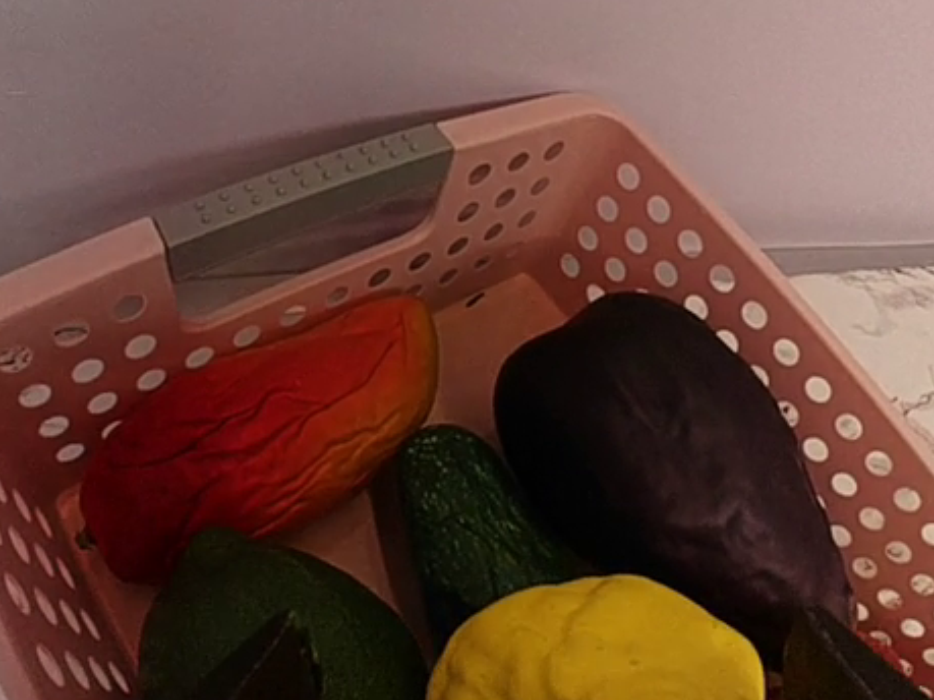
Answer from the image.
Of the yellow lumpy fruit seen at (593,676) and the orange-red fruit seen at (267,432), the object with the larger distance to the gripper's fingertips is the orange-red fruit.
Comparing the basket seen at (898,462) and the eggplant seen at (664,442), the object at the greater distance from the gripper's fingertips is the basket.
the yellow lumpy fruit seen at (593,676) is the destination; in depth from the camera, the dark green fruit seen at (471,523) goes closer
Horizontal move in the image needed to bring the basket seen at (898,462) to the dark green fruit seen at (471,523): left.
